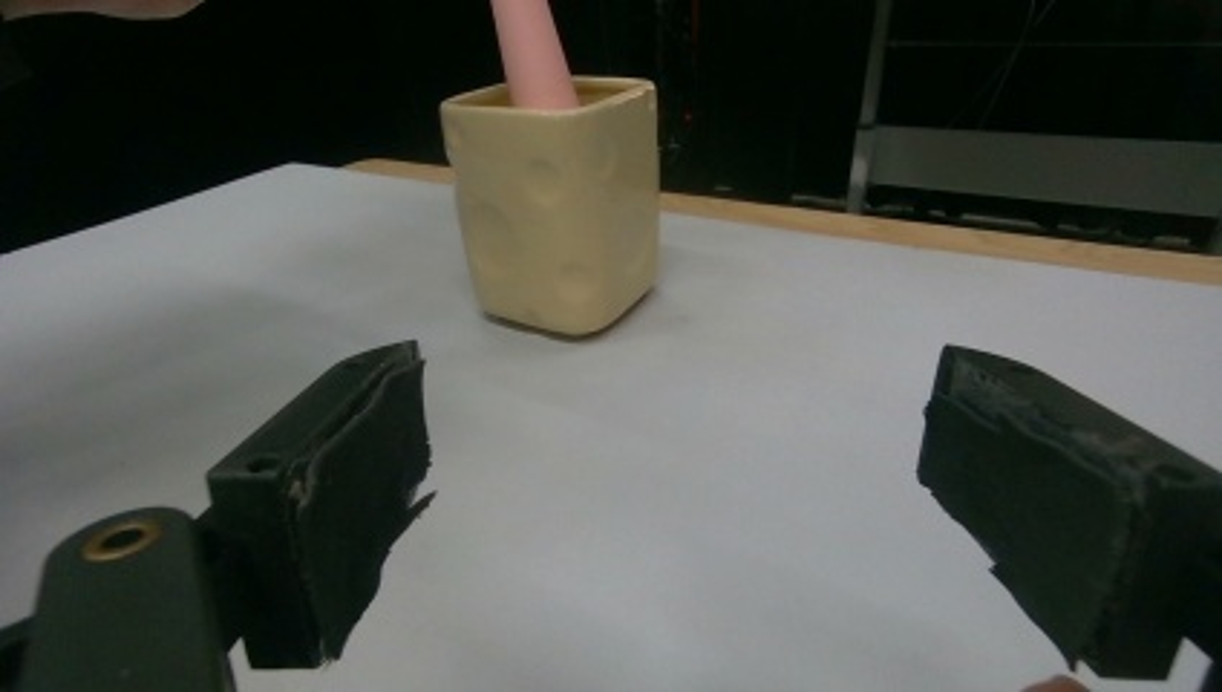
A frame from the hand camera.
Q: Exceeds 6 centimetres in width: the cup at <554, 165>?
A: Yes
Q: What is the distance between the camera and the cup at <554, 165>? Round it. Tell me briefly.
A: The cup at <554, 165> lies at roughly 26 centimetres from the camera.
